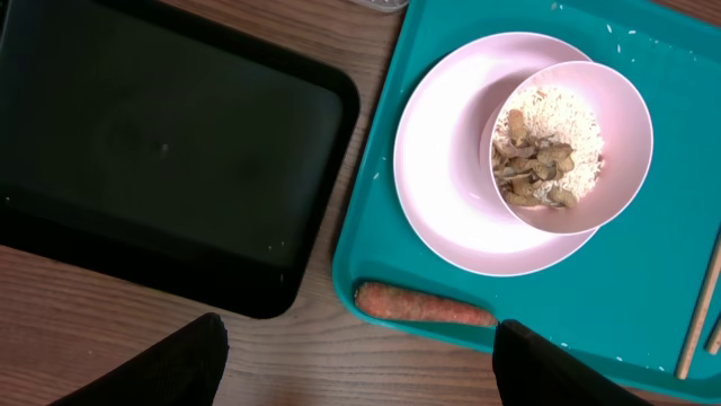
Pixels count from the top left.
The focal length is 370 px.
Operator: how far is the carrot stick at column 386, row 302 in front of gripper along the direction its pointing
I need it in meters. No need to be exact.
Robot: 0.15 m
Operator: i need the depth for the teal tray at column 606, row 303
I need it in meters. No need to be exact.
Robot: 0.33 m
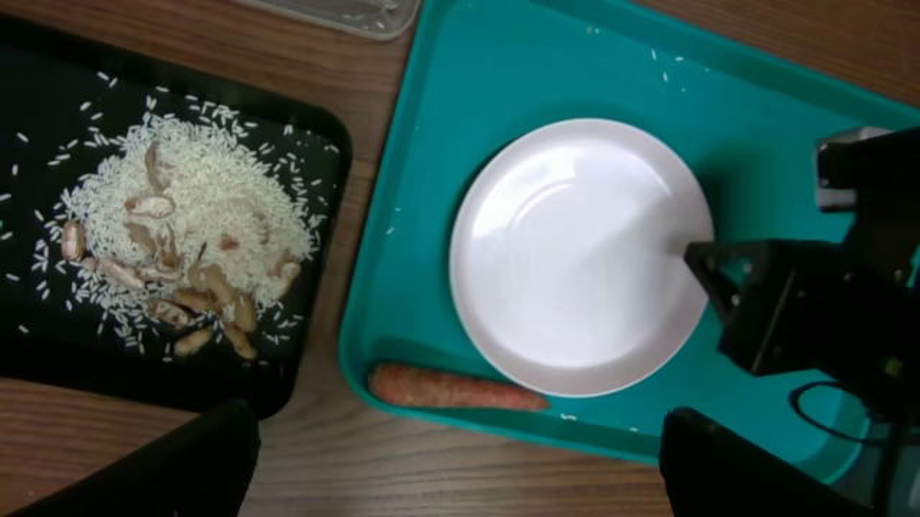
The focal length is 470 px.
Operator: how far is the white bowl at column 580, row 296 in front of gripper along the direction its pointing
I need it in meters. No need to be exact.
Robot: 0.22 m
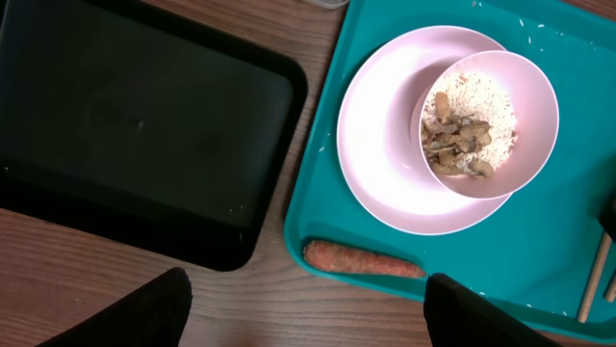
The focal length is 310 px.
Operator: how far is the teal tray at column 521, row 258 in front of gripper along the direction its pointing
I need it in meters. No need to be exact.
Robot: 0.19 m
